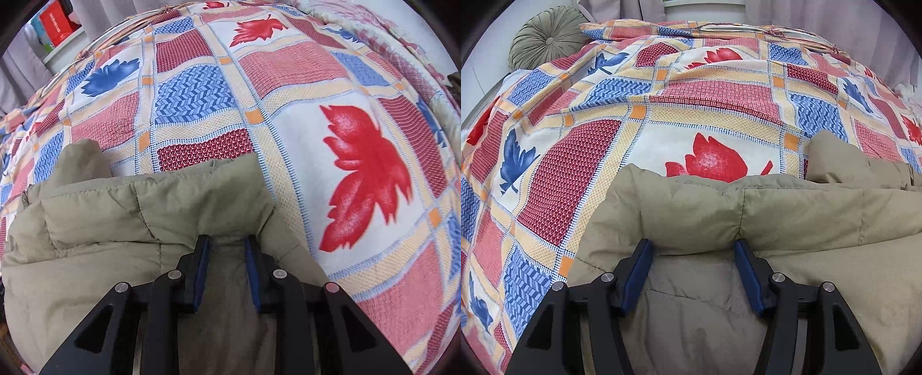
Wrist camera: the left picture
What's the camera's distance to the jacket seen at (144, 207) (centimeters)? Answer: Somewhere near 10.2 cm.
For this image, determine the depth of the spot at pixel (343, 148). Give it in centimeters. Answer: I'd estimate 12.8 cm.
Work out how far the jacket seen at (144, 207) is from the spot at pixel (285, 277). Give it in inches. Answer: About 3.5 in apart.
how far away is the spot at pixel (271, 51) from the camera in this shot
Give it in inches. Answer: About 7.4 in from the camera.
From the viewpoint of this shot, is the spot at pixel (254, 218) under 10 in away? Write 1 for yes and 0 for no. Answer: 1
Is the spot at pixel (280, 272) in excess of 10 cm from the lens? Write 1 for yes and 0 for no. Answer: 0
